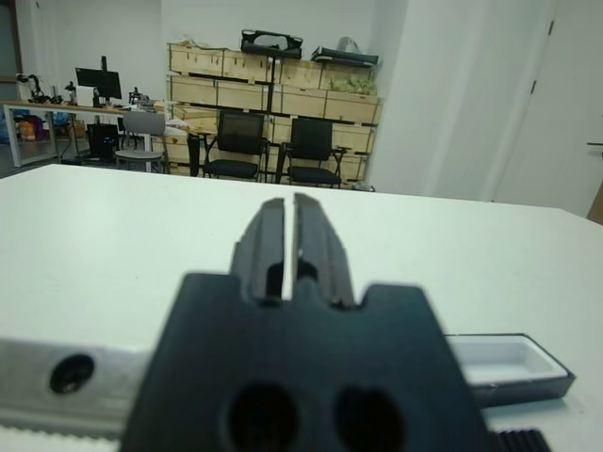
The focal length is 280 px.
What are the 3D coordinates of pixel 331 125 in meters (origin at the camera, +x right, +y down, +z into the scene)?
(0.416, -0.919, 2.506)

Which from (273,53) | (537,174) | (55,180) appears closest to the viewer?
(55,180)

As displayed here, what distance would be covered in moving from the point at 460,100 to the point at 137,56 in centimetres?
356.8

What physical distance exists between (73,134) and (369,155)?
3543mm

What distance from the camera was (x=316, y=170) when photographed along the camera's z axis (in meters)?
2.495

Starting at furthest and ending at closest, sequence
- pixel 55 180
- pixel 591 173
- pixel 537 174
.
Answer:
pixel 537 174 > pixel 591 173 > pixel 55 180

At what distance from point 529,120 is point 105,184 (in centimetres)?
292.7

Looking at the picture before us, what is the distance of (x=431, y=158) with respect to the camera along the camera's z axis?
247.3 centimetres

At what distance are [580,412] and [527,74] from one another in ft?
9.678

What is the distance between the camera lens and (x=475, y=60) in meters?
2.168

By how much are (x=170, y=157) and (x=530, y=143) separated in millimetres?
3067

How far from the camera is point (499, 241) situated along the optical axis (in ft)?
1.666

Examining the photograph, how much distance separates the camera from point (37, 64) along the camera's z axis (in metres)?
3.407

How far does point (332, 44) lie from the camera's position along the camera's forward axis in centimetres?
288.0

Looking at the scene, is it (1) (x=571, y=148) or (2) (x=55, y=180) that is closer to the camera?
(2) (x=55, y=180)

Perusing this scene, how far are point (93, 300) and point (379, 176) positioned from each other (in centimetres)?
262.3

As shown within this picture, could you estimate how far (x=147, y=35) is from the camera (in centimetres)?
327.7

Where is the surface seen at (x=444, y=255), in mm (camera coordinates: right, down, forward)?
(240, 43, 420)

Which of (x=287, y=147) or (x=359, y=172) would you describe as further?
(x=359, y=172)

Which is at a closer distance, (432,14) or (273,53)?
(432,14)

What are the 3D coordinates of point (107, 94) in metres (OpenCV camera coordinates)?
(-2.016, -1.514, 3.149)

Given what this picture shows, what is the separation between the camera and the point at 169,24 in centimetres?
281.9

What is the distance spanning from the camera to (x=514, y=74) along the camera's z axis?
7.139 ft
